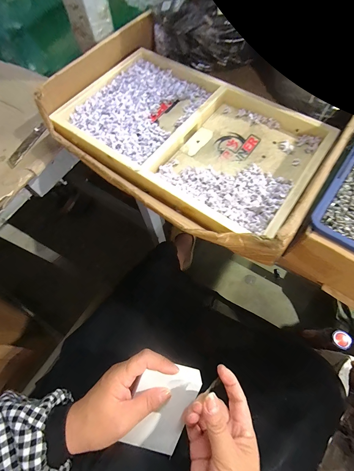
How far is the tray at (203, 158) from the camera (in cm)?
29.3
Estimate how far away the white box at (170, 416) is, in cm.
26.7
